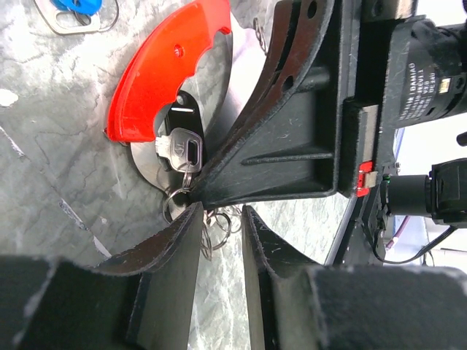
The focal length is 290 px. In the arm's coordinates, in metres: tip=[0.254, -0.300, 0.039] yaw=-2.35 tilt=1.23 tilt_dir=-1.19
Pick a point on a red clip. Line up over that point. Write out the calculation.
Red clip: pixel (169, 55)
Where the gripper would land: (208, 211)
Offset right in the picture ≈ -0.032 m
Offset up in the picture ≈ 0.078 m
Picture right, in the arm's axes = (cos(yaw), sin(yaw)) = (cos(-2.35), sin(-2.35)) = (-0.703, -0.711)
Picture up, in the arm's axes = (-sin(yaw), cos(yaw)) = (0.711, -0.703)
Move = offset right × picture right + offset up × picture up = -0.032 × (-0.703, -0.711) + 0.078 × (0.711, -0.703) = (0.078, -0.032) m
Target = tip + move = (0.254, -0.300) + (0.078, -0.032) = (0.332, -0.332) m
Length of the move = √(0.078² + (-0.032)²) = 0.084 m
Already lined up (within 0.02 m)? 0.084 ≥ 0.02, so no
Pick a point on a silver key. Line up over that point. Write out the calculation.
Silver key: pixel (174, 146)
Where the gripper would land: (208, 211)
Offset right in the picture ≈ -0.019 m
Offset up in the picture ≈ 0.035 m
Picture right, in the arm's axes = (cos(yaw), sin(yaw)) = (cos(-2.35), sin(-2.35)) = (-0.703, -0.711)
Picture up, in the arm's axes = (-sin(yaw), cos(yaw)) = (0.711, -0.703)
Move = offset right × picture right + offset up × picture up = -0.019 × (-0.703, -0.711) + 0.035 × (0.711, -0.703) = (0.038, -0.011) m
Target = tip + move = (0.254, -0.300) + (0.038, -0.011) = (0.292, -0.311) m
Length of the move = √(0.038² + (-0.011)²) = 0.040 m
Already lined up (within 0.02 m)? 0.040 ≥ 0.02, so no
